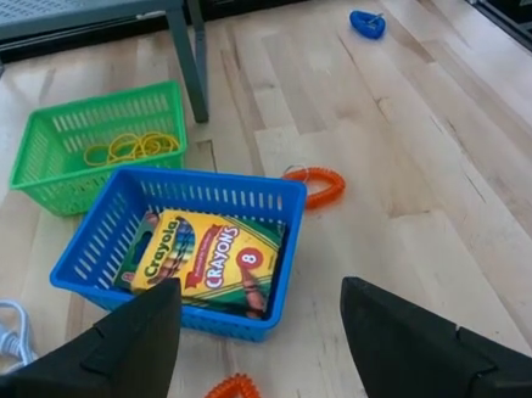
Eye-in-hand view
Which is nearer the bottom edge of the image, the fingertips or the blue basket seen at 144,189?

The fingertips.

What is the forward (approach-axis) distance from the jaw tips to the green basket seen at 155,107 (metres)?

0.32 metres.

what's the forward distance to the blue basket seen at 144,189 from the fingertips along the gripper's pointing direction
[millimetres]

213 millimetres.

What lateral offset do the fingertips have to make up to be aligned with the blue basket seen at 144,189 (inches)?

Left by 3 inches.

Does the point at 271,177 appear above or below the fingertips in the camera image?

Above.

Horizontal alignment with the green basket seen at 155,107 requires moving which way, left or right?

Left.

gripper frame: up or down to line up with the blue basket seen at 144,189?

Down.

